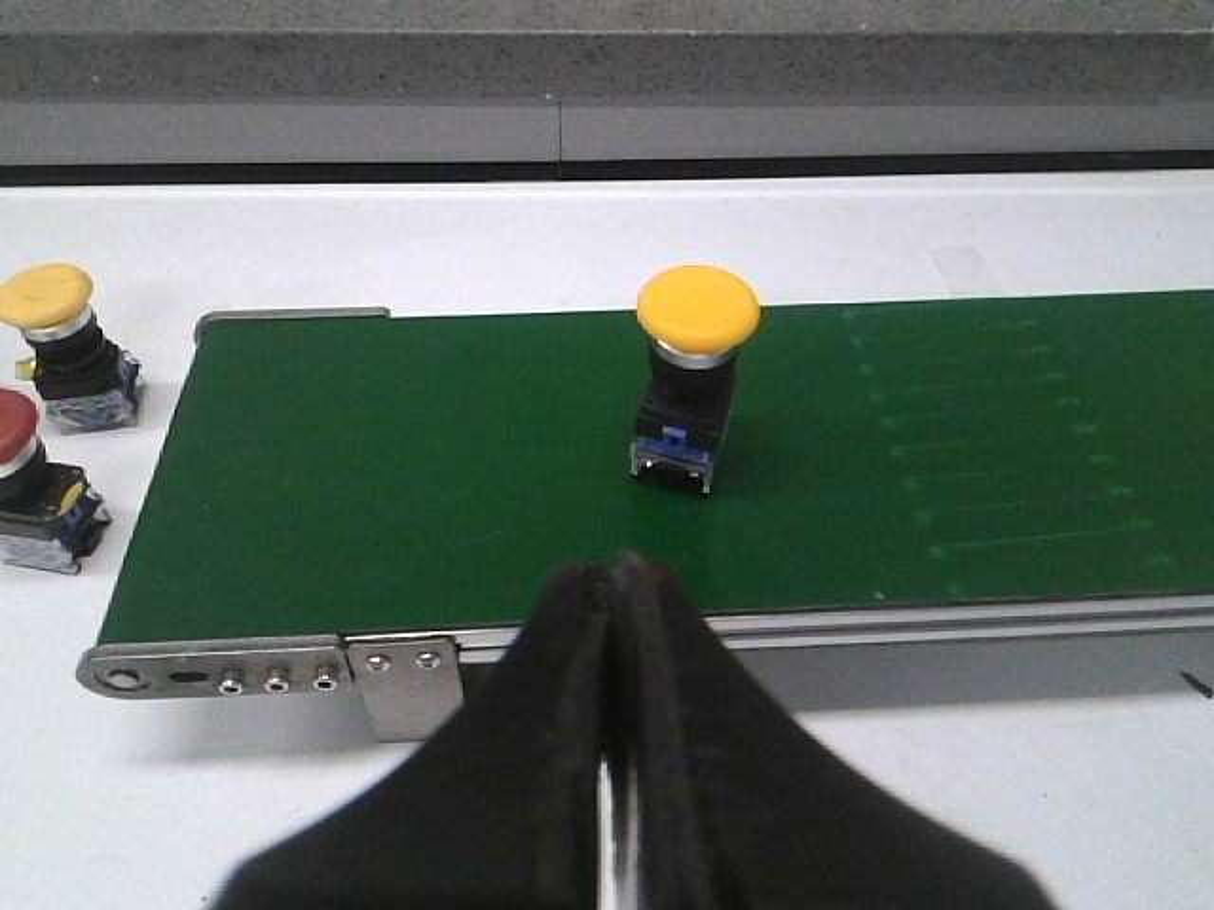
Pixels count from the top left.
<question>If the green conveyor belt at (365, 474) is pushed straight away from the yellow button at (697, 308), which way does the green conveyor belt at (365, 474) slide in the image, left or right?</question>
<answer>left</answer>
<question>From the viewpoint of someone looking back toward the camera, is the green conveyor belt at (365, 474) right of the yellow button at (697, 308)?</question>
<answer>yes</answer>
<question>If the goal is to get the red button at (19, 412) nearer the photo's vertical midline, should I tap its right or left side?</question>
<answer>left</answer>
